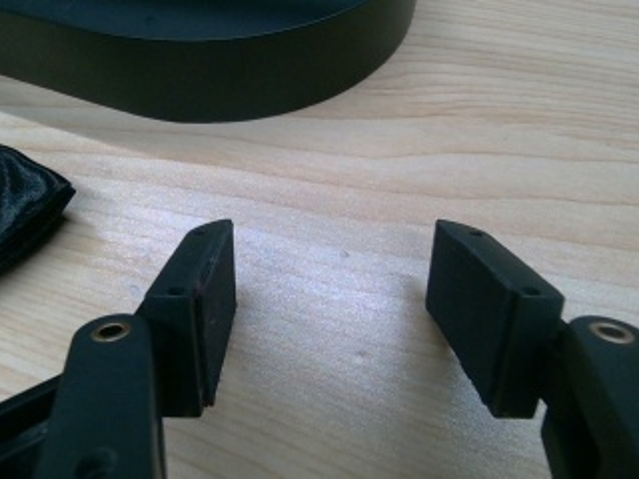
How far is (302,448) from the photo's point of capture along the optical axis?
0.093 meters

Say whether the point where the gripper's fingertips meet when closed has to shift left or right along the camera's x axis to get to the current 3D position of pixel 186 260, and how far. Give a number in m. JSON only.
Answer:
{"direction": "left", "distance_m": 0.027}

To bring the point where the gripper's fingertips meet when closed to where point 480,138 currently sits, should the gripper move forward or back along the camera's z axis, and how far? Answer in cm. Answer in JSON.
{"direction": "forward", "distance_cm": 2.7}

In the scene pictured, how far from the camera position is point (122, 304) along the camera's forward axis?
107 millimetres

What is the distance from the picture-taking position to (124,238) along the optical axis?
116 millimetres

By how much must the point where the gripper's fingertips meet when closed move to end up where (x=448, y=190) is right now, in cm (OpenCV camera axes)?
(3.5, -2.1, 1.7)

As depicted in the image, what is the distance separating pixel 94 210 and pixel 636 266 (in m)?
0.149

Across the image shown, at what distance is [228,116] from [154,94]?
0.023 m

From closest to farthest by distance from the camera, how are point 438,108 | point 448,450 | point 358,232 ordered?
1. point 448,450
2. point 358,232
3. point 438,108

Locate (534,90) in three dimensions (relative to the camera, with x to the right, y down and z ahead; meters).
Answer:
(0.073, -0.051, 0.152)

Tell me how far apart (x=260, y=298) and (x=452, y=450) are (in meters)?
0.055

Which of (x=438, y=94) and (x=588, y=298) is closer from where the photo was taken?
(x=588, y=298)

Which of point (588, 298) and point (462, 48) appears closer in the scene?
point (588, 298)

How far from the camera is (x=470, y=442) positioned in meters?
0.096

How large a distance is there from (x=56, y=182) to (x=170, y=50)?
46 millimetres

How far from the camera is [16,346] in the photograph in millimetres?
100

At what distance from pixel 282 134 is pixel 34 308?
8.5 centimetres

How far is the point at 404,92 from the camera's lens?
14.8 centimetres

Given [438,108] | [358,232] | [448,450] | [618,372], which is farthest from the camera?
[438,108]

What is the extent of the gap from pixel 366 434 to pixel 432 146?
0.087 meters

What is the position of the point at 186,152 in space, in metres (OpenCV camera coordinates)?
(-0.041, -0.027, 0.132)

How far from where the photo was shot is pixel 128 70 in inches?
4.78

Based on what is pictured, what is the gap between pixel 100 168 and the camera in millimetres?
127

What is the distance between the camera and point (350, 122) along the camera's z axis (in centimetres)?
14.1

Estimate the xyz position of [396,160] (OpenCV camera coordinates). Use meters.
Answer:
(0.023, -0.024, 0.134)

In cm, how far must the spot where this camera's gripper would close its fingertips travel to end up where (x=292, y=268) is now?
1.0

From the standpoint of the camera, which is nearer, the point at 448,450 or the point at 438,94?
the point at 448,450
